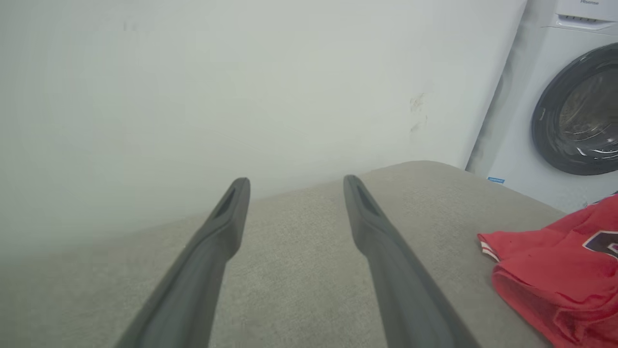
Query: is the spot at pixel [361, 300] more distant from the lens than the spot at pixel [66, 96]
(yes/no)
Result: no
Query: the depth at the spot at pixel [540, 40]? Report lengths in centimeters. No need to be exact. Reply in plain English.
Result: It's roughly 74 centimetres from the lens.
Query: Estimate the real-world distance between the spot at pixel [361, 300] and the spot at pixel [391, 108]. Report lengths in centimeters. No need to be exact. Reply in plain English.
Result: I'd say 59 centimetres.
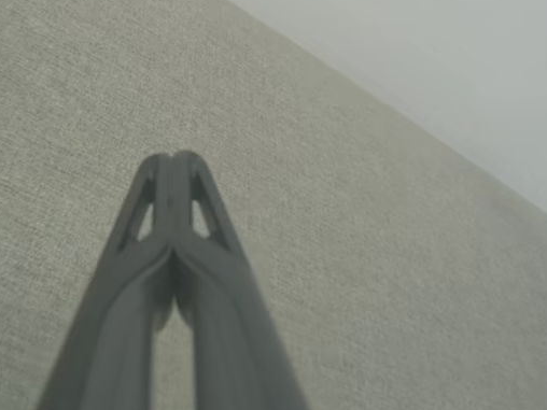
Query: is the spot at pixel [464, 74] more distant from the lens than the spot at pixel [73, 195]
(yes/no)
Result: yes
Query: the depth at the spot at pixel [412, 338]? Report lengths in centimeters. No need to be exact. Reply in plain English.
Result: It's roughly 30 centimetres from the lens.
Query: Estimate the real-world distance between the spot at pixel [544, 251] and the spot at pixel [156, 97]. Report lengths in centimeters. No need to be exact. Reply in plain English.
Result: I'd say 40 centimetres.
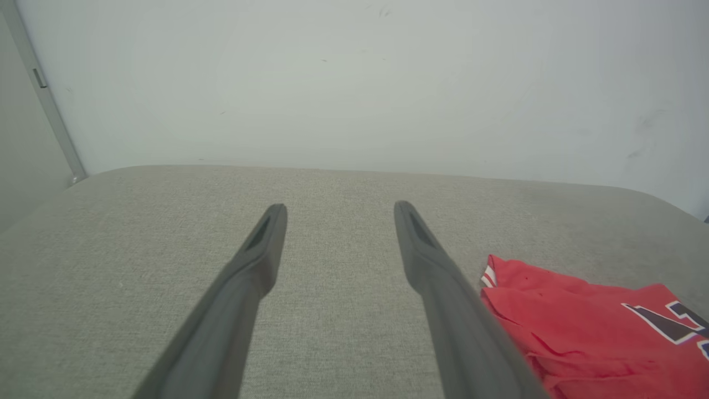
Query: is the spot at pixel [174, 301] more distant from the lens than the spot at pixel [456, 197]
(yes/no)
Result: no
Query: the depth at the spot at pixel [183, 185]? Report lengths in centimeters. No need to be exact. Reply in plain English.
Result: It's roughly 39 centimetres from the lens.
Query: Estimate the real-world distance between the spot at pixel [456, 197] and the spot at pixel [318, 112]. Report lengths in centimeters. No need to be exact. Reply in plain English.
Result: I'd say 34 centimetres.
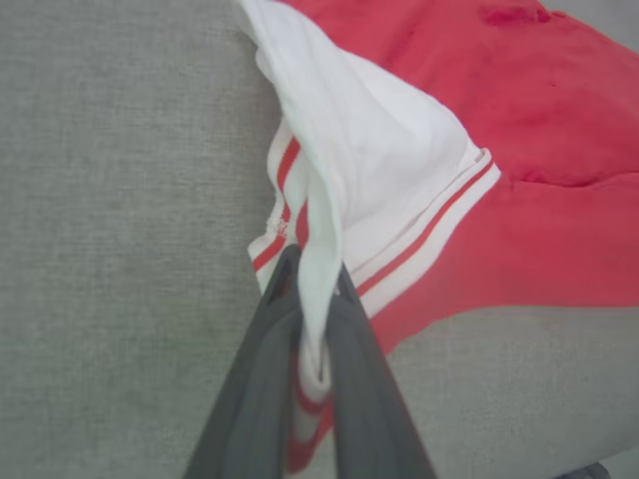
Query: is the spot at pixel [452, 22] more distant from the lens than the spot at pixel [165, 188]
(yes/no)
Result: yes
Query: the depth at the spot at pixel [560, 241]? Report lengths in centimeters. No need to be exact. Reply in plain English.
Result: It's roughly 20 centimetres from the lens.
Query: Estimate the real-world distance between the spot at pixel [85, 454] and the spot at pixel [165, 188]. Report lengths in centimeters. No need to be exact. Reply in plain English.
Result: I'd say 12 centimetres.
